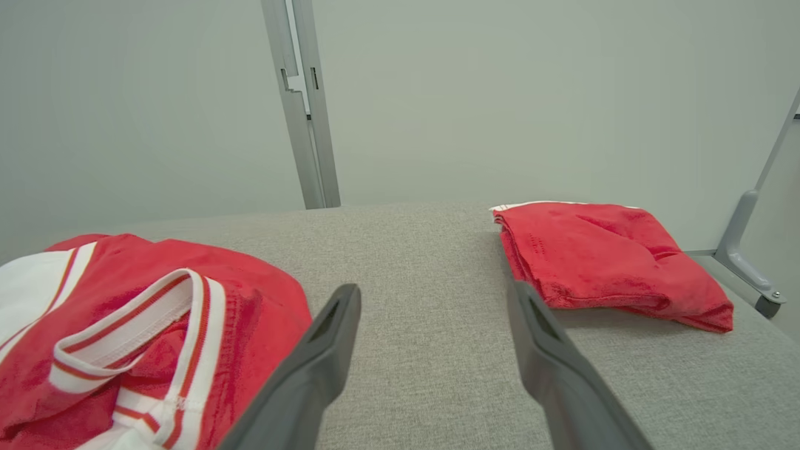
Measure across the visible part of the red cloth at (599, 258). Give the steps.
Physical span: about 15.1 cm
Endpoints: (502, 243), (709, 275)
Span in pixels = sqrt((709 - 502)^2 + (275 - 243)^2) = 209 px
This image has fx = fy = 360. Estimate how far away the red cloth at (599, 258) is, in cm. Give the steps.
Depth = focal length * physical span / span in pixels = 360 * 15.1 / 209 = 26.0 cm
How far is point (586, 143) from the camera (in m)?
0.753
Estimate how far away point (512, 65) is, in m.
0.661
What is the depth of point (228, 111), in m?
0.648
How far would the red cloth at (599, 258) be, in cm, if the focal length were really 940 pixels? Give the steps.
Depth = focal length * physical span / span in pixels = 940 * 15.1 / 209 = 67.9 cm
